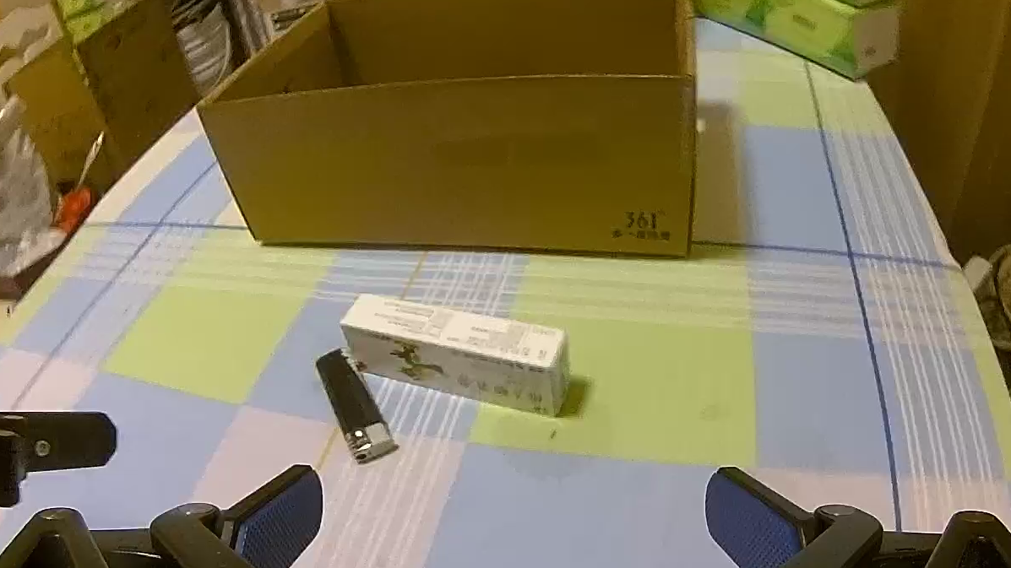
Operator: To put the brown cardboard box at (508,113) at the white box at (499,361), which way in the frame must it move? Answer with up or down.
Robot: down
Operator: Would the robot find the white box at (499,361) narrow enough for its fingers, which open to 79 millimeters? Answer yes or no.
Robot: yes
